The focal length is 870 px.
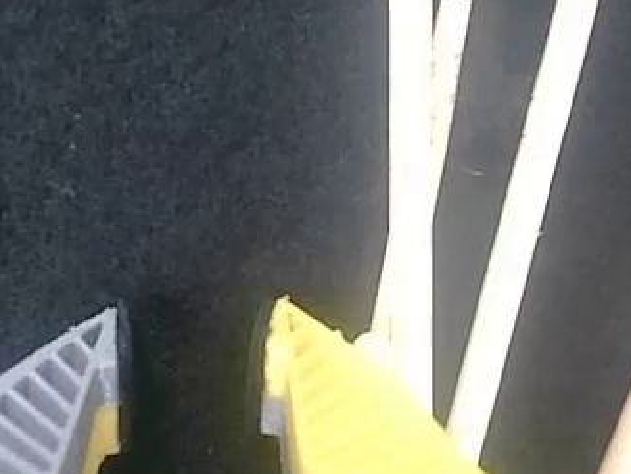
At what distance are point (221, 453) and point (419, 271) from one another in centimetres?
3.9

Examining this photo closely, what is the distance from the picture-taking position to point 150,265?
123 millimetres

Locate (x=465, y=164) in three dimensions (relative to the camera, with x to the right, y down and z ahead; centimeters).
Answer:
(2.2, -1.1, 13.2)

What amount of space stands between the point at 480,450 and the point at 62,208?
0.070m

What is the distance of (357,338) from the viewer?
0.130 meters

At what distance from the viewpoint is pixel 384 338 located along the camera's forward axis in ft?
0.424

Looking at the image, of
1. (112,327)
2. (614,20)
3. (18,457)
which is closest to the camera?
(18,457)

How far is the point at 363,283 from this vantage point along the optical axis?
5.11 inches

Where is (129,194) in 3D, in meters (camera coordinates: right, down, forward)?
(-0.026, -0.006, 0.122)

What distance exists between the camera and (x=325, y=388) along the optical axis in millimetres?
104

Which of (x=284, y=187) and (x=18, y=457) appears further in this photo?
(x=284, y=187)

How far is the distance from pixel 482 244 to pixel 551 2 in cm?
3.7

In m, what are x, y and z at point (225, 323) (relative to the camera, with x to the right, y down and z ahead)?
(-0.013, 0.013, 0.126)

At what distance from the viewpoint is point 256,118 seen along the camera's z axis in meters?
0.126

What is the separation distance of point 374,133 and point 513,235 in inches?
0.99

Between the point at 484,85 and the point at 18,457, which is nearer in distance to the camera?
the point at 18,457

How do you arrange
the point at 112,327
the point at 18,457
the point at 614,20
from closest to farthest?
1. the point at 18,457
2. the point at 112,327
3. the point at 614,20

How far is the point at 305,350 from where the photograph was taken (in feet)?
0.363

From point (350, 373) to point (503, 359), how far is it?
0.117ft

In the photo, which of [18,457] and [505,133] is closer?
[18,457]

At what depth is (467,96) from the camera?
132mm

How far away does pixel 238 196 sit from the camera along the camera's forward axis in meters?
0.126

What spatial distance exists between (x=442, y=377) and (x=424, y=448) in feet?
0.120
